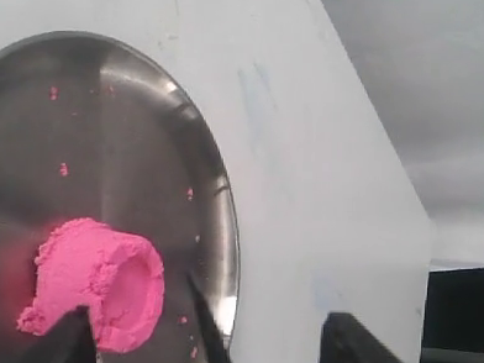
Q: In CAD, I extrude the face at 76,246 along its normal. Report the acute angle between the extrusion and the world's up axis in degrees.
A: 75°
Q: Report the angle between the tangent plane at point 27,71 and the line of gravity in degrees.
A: 69°
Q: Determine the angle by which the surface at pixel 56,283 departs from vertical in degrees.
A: 7°
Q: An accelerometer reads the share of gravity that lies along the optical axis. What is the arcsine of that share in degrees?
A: 30°
